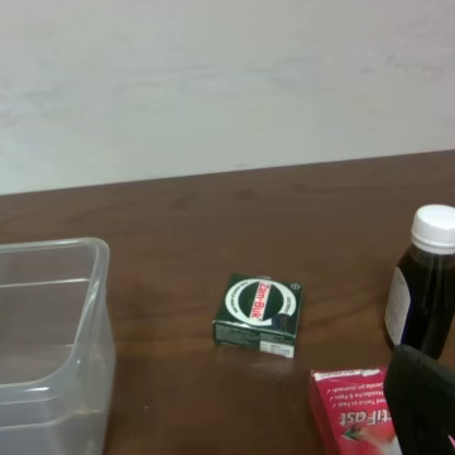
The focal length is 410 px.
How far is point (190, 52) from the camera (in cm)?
52.5
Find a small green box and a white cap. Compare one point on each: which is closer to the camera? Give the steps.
Small green box: at (257, 316), depth ~ 31.5 cm
White cap: at (440, 228), depth ~ 24.7 cm
Depths: 24.7 < 31.5
Answer: white cap
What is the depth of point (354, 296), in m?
0.355
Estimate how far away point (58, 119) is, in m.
0.561
